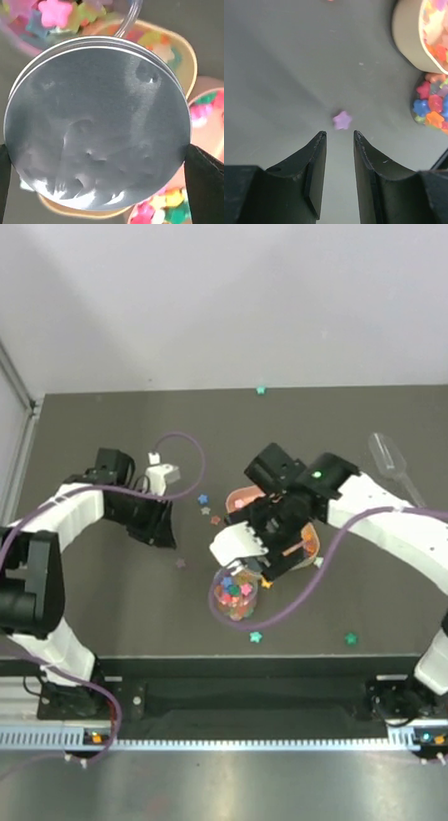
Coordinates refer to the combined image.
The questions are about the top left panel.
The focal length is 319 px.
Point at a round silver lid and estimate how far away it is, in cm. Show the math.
Location: (98, 122)
Opposite edges: (3, 125), (190, 125)
Apparent span = 190 - 3 = 187 px
Actual span ≈ 8.3 cm
Distance = focal length × actual span / apparent span = 319 × 8.3 / 187 = 14.2 cm
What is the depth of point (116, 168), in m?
0.15
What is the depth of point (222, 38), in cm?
30.3
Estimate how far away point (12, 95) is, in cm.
13.6
